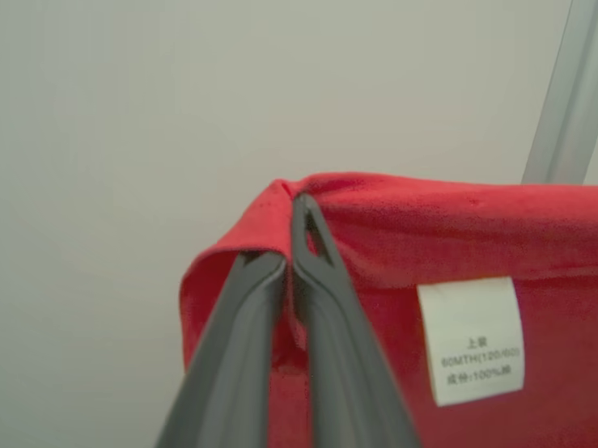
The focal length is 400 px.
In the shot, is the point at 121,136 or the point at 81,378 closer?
the point at 121,136

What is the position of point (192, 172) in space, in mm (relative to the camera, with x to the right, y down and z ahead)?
(-97, -47, 349)

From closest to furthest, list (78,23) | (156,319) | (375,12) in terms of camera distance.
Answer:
(78,23) < (375,12) < (156,319)

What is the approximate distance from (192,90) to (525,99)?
0.32m

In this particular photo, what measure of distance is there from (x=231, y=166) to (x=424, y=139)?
0.18 meters

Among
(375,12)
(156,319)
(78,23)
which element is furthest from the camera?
(156,319)

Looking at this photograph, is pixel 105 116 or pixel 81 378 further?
pixel 81 378

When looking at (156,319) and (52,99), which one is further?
(156,319)

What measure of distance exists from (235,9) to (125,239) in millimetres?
228

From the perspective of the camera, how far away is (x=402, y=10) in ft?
1.14

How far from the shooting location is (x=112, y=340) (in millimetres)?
375

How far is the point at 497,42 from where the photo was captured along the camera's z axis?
0.37 m

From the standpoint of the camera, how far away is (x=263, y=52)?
1.097 feet

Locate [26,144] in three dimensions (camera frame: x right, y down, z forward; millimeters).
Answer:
(-237, -68, 317)

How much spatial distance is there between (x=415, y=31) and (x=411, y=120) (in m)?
0.08

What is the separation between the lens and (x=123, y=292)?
0.37m

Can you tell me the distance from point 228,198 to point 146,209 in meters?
0.07

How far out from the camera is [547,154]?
41.0 cm

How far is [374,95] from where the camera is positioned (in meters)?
0.36

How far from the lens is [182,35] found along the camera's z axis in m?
0.32

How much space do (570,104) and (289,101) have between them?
287 mm

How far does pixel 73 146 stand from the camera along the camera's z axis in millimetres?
325

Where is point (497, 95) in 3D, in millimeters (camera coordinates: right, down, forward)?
(191, -125, 383)
